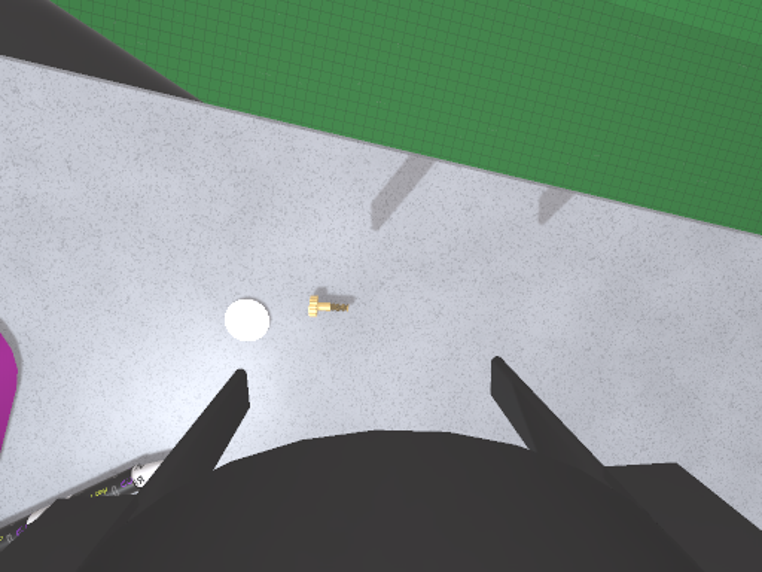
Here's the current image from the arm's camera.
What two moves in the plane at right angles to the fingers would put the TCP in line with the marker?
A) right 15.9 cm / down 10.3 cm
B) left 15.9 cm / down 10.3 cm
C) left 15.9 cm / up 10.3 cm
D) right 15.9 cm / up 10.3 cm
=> B
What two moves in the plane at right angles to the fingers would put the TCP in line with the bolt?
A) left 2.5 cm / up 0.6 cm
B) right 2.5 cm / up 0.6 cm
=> A
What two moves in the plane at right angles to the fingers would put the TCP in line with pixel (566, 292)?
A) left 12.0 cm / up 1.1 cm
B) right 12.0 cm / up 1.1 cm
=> B
